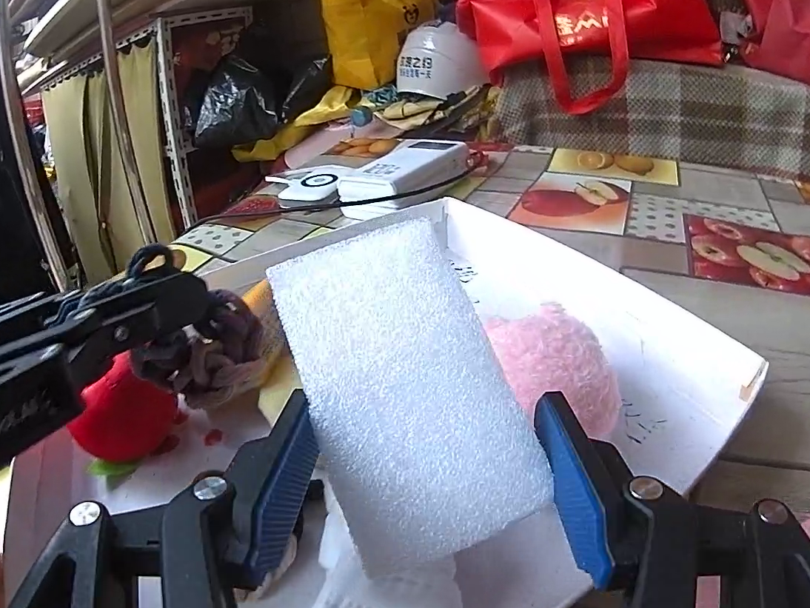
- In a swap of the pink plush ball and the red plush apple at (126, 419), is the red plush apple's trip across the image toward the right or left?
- Right.
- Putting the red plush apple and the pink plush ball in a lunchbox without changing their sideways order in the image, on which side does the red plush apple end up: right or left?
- Left.
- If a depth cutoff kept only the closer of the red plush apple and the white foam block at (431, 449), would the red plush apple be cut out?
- Yes.
